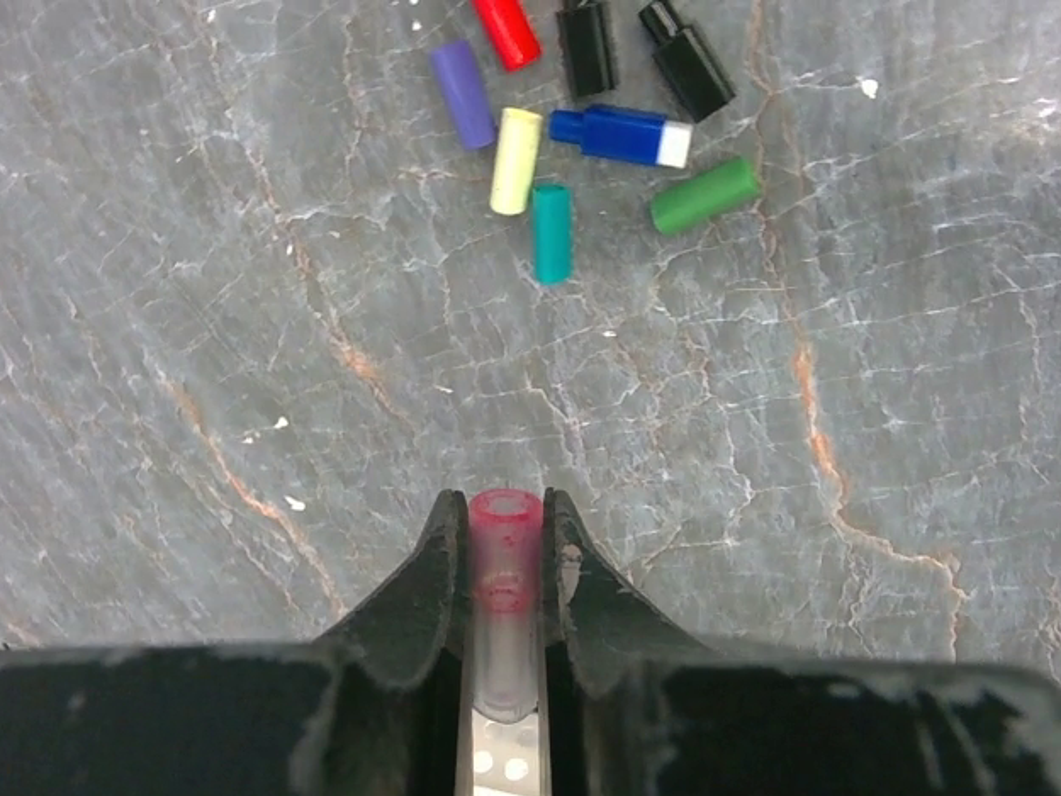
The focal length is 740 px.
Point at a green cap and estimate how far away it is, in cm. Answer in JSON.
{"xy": [722, 187], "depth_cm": 21.2}
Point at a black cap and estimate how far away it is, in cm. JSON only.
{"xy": [586, 43], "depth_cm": 20.2}
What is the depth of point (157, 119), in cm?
26.4
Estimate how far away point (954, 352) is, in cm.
22.7
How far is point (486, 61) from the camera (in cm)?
22.1
